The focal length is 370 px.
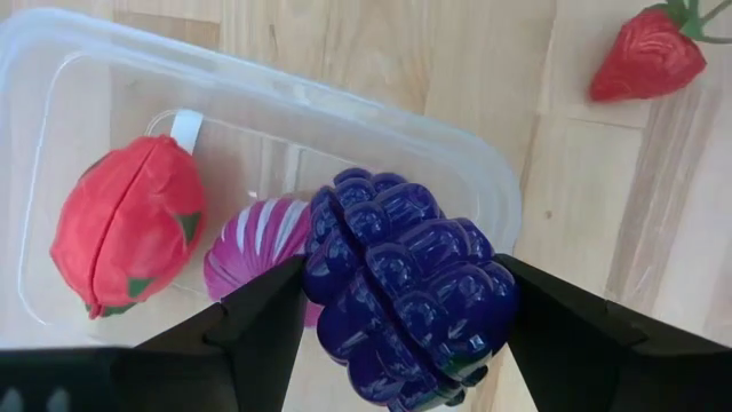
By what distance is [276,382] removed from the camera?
0.08 metres

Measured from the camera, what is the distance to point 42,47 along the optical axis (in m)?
0.17

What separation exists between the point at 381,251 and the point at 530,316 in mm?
37

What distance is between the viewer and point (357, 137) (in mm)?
164

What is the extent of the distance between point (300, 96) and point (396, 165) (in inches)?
2.05

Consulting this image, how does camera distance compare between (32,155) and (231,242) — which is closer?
(231,242)

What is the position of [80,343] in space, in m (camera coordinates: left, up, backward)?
(0.147, -0.068, -0.186)

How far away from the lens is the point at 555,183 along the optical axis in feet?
0.53

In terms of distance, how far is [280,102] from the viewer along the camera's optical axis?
164mm

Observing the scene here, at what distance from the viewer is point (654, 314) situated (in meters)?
0.17

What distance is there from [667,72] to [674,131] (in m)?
0.04

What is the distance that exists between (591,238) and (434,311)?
12.0 cm

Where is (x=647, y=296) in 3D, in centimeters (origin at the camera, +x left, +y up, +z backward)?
(-12.6, -3.9, -16.5)

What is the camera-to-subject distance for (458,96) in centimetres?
15.9

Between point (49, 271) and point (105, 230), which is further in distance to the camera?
point (49, 271)

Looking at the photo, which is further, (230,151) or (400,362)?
(230,151)

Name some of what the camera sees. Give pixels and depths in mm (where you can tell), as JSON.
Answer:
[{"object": "red fruit", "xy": [126, 223], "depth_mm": 128}, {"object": "clear tupperware", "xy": [480, 172]}, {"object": "red strawberry", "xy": [646, 57], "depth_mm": 132}]

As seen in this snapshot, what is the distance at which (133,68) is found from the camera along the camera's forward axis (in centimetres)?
16.6
